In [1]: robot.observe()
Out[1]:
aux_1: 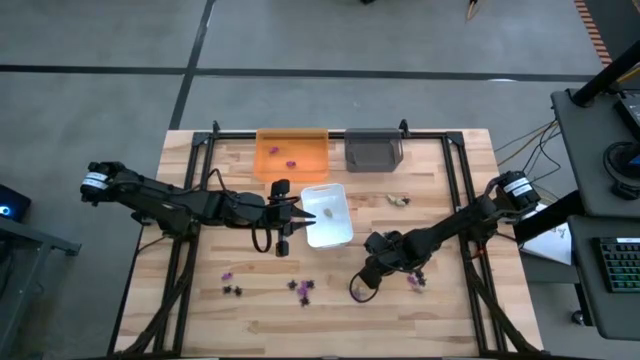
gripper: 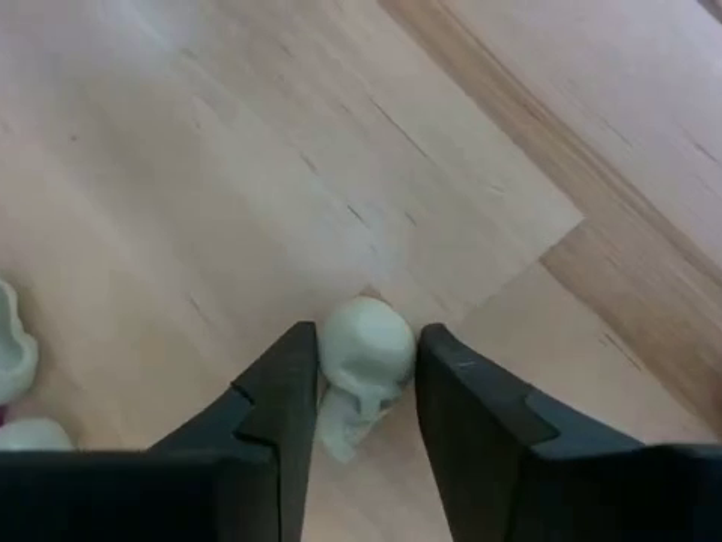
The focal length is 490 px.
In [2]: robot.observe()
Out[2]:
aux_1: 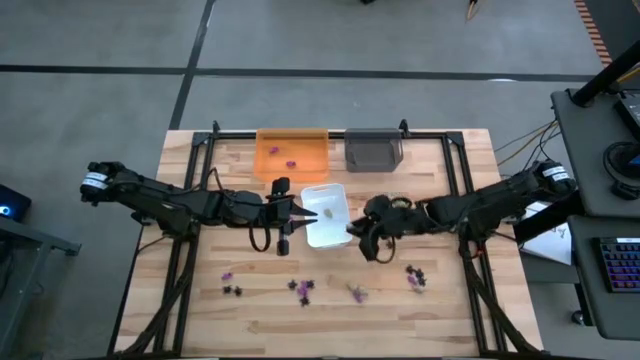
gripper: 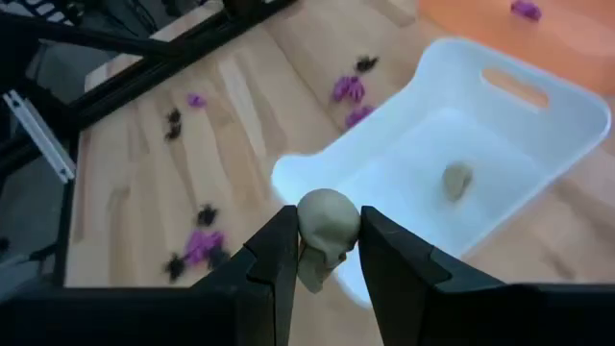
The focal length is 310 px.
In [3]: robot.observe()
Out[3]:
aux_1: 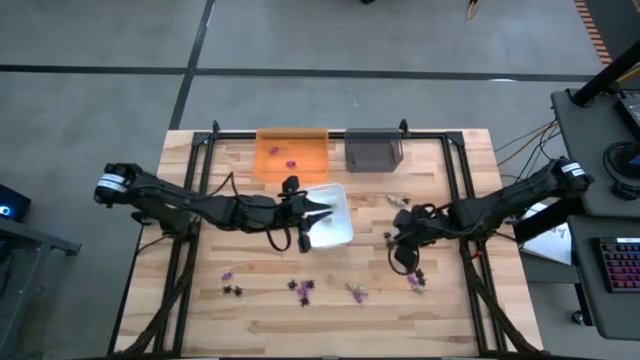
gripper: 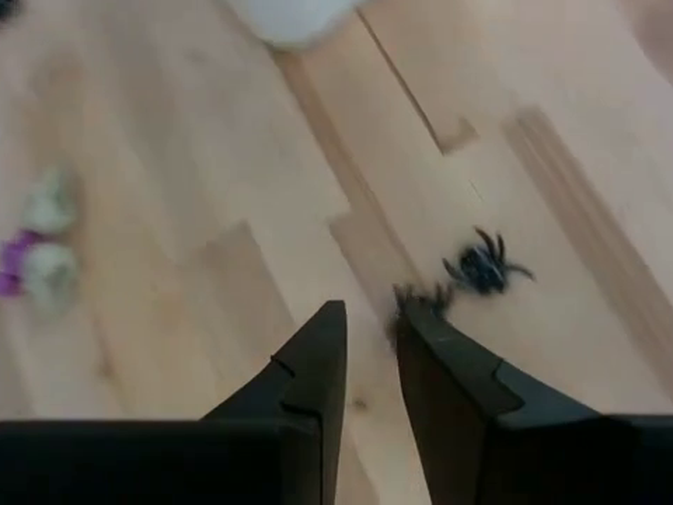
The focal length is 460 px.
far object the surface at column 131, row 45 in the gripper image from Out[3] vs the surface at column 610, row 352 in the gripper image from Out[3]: the surface at column 131, row 45 in the gripper image from Out[3]
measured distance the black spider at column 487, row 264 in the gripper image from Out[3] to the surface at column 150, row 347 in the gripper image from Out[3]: 15.0 cm
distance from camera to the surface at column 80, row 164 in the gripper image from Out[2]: 49.3 cm
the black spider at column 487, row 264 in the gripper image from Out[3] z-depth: 17.8 cm
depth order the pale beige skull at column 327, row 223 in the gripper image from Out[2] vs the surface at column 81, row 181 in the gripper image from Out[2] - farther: the surface at column 81, row 181 in the gripper image from Out[2]
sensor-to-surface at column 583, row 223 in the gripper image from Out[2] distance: 22.8 cm
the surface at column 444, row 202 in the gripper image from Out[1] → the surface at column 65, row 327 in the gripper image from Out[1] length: 10.1 cm
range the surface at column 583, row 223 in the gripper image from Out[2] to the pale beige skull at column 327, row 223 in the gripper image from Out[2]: 23.9 cm
